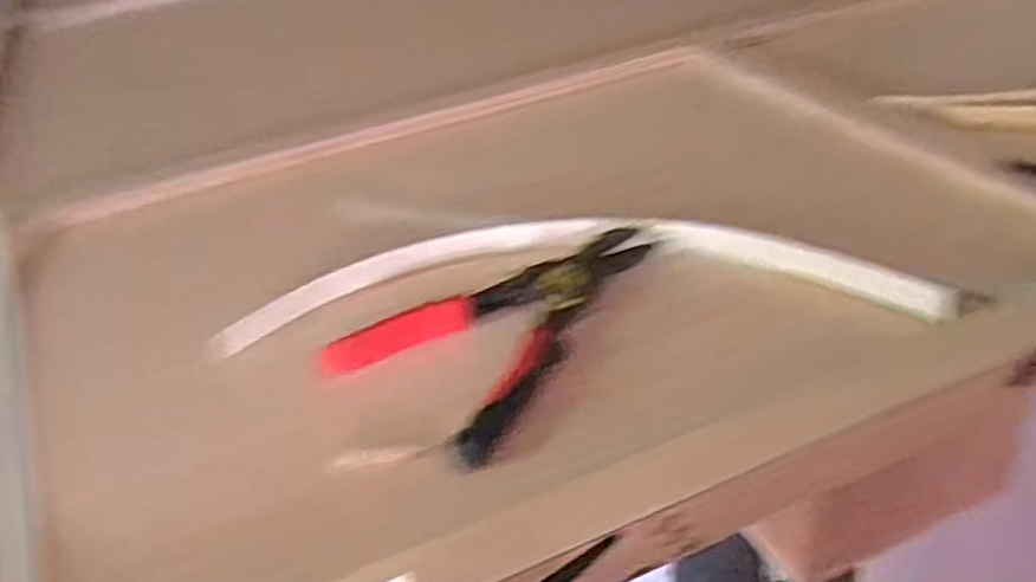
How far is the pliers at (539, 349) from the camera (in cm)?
54.6
